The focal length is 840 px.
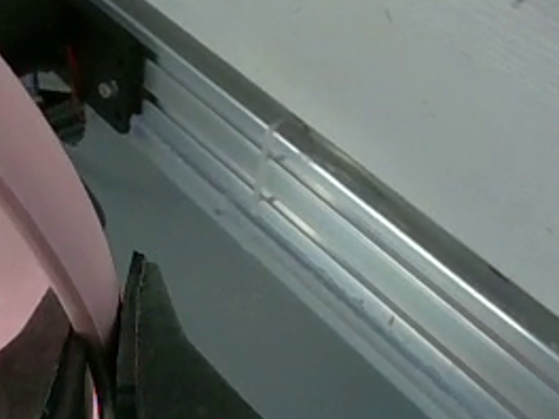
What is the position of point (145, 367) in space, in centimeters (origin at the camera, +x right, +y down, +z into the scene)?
(-1.5, 1.7, 9.1)

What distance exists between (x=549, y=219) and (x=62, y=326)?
26.4 centimetres

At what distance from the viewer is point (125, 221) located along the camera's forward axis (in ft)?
1.951

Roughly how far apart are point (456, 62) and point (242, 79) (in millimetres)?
134

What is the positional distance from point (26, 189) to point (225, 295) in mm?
444

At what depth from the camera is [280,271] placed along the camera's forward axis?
0.478 meters

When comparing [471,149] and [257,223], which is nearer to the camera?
[471,149]

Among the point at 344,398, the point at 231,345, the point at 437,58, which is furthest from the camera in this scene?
the point at 231,345

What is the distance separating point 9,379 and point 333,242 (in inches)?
13.81

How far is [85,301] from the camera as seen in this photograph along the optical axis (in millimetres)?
103

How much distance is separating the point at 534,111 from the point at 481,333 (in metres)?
0.113

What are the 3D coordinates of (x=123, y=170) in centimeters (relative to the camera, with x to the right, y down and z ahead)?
(-10.8, -2.7, 56.6)

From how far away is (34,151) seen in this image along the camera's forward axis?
0.098 metres

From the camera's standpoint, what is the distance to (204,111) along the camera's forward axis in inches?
18.35

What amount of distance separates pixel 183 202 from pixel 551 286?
9.63 inches

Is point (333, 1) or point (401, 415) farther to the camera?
point (401, 415)

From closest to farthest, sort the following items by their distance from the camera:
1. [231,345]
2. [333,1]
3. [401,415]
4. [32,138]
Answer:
[32,138], [333,1], [401,415], [231,345]

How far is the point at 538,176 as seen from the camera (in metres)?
0.330

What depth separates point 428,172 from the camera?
0.368 metres

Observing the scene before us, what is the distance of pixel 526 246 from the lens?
35.0cm

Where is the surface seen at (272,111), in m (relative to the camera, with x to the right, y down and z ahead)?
(-0.005, -0.050, 0.427)

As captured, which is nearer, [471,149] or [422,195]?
[471,149]

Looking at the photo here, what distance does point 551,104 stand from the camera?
0.312 m
